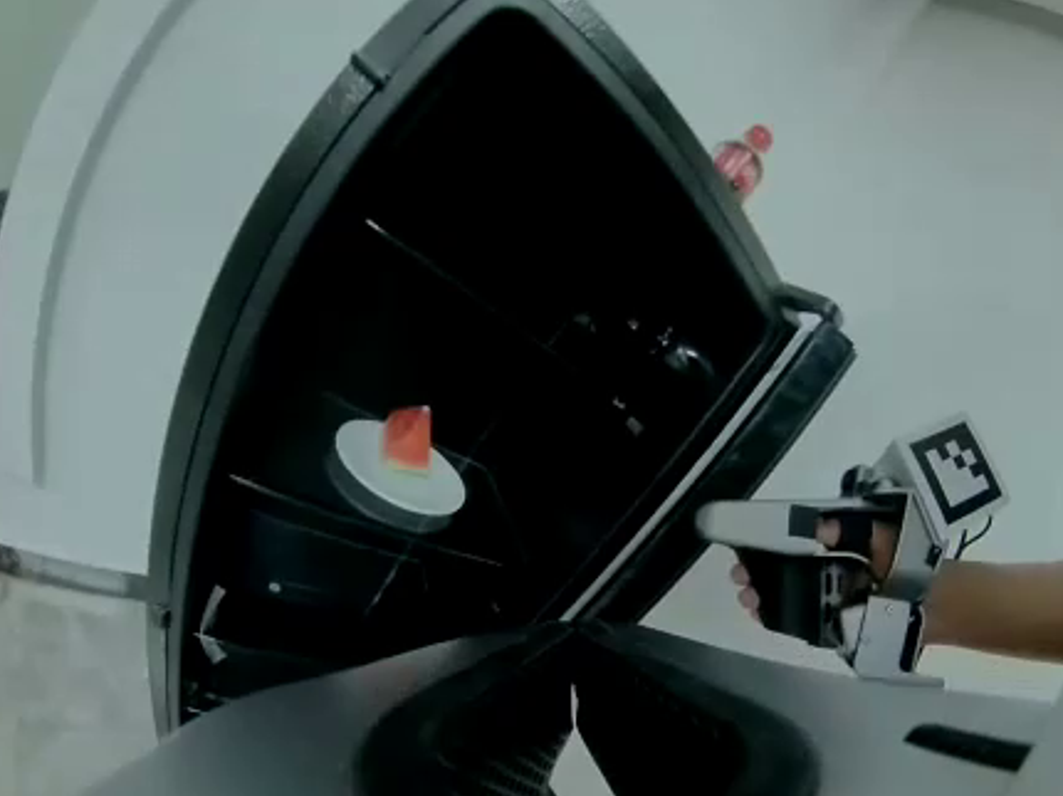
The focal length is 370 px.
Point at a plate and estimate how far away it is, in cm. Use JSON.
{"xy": [374, 473], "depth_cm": 34.5}
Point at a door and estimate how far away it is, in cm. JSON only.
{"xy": [737, 416], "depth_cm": 32.9}
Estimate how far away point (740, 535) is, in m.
0.222
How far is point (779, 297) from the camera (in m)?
0.310
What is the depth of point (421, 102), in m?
0.157
